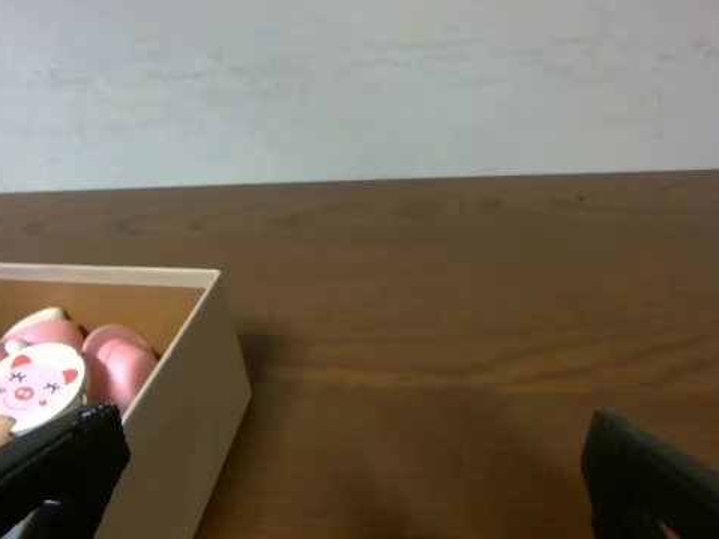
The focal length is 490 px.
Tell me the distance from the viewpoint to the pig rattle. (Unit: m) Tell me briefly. In camera coordinates, the pig rattle has a depth of 0.246 m.
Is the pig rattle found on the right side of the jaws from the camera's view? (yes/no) no
